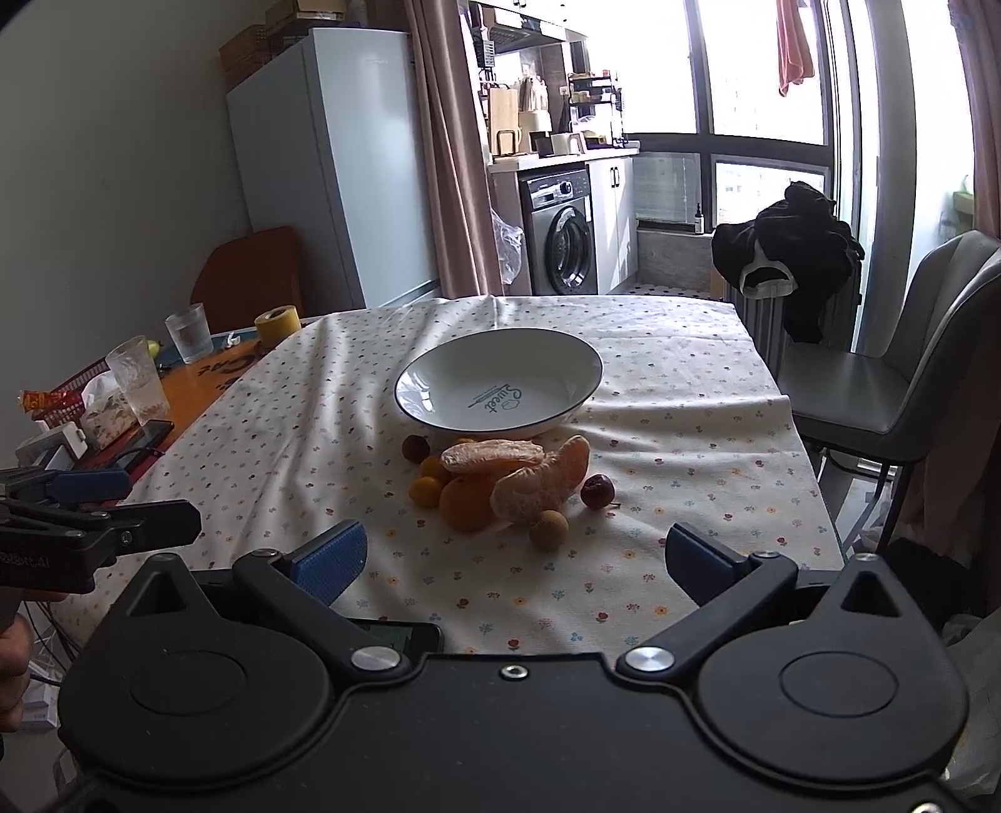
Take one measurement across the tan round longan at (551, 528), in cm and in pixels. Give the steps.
Actual size ≈ 2.9 cm
Edge pixels: (535, 548), (562, 515)
Size in the image = √((562 − 535)² + (548 − 515)²) = 43 px
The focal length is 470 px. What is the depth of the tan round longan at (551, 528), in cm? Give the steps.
Depth = focal length × actual size / size in the image = 470 × 2.9 / 43 = 31.7 cm
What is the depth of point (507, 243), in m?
1.695
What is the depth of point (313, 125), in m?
0.985
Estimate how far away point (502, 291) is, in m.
1.629
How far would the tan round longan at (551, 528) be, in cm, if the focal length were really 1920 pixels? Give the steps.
Depth = focal length × actual size / size in the image = 1920 × 2.9 / 43 = 129.5 cm
